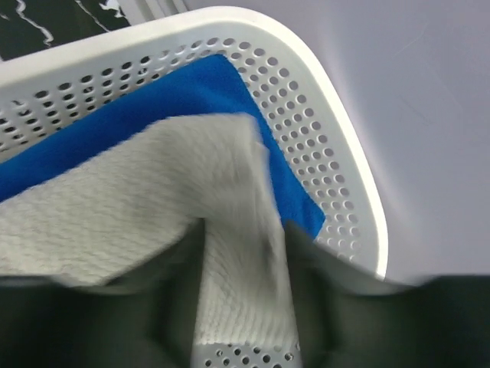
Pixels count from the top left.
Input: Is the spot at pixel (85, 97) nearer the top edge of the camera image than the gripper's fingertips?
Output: Yes.
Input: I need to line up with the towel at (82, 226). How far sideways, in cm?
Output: 8 centimeters left or so.
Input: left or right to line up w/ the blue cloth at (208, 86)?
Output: The blue cloth at (208, 86)? left.
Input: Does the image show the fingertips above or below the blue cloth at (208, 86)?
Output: In the image, the fingertips are below the blue cloth at (208, 86).
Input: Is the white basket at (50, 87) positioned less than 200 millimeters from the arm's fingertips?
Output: yes
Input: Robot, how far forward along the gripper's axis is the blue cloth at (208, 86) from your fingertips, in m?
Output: The blue cloth at (208, 86): 0.10 meters.
